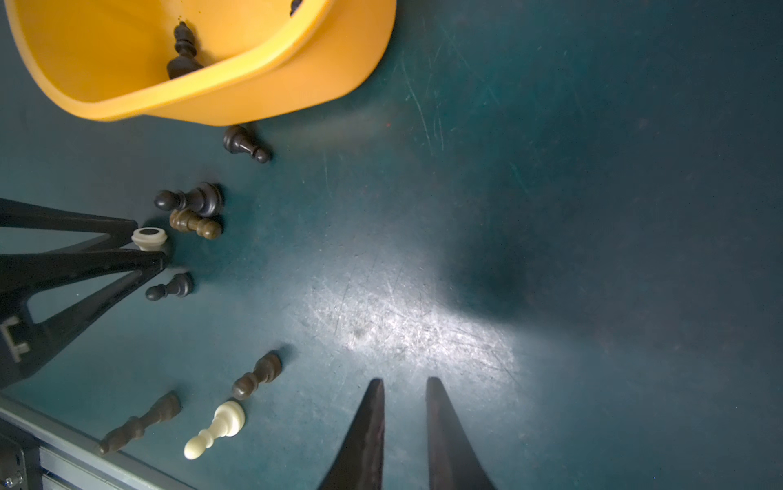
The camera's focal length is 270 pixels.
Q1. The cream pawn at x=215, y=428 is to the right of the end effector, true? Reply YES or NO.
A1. NO

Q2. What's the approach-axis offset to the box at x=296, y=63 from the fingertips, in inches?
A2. ~2.0 in

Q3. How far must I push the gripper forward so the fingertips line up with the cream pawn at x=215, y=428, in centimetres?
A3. ~4.9 cm

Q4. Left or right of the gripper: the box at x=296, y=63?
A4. Left

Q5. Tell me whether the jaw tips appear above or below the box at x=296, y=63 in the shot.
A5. Below

